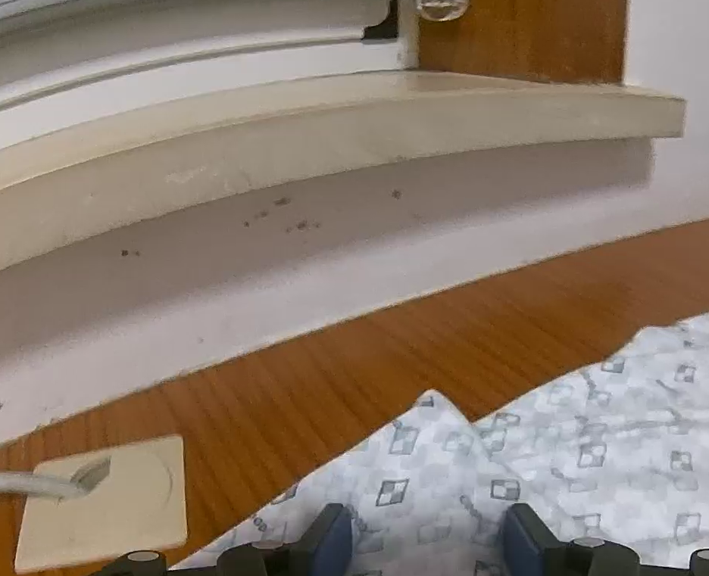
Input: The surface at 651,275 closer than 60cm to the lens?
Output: yep
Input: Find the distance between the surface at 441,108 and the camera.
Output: 23.1cm
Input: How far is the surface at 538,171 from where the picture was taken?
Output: 32.2cm
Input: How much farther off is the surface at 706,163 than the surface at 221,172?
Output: 22.2cm
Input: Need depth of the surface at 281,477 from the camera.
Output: 19.2cm
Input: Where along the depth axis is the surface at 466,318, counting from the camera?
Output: 28.5cm
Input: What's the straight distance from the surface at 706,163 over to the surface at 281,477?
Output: 43.0cm
